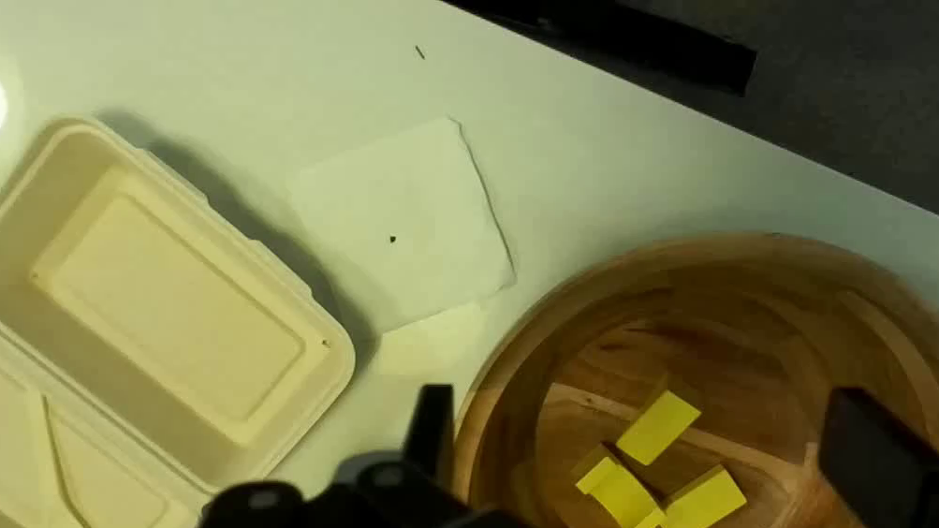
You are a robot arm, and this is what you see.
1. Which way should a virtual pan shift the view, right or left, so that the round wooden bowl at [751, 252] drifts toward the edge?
left
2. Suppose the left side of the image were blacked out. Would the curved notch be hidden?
no
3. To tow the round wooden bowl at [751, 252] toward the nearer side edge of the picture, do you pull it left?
no
